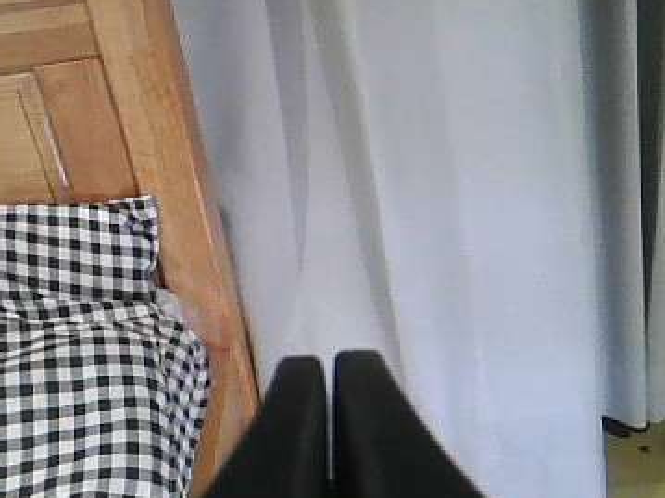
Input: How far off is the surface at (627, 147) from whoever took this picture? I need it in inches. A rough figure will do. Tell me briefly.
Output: Close to 43 inches.
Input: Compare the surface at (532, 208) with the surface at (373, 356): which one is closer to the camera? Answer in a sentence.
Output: It looks like the surface at (373, 356) is nearer.
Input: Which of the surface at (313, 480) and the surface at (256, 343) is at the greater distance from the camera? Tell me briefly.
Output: Probably the surface at (256, 343).
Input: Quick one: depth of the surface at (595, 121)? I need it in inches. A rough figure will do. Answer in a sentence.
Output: I'd say 42 inches.
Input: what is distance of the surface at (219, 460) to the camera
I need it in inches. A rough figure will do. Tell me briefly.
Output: Somewhere near 35 inches.
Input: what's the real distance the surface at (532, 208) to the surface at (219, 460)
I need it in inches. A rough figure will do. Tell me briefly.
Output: Best guess: 17 inches.
